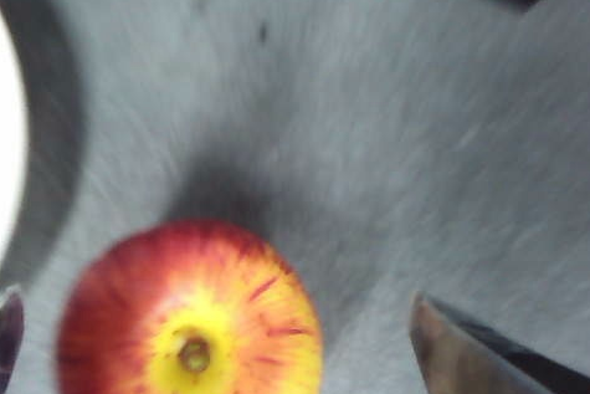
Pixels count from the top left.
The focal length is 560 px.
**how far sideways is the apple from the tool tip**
left: 0.7 centimeters

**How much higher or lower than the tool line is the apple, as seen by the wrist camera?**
down: 1.0 centimeters

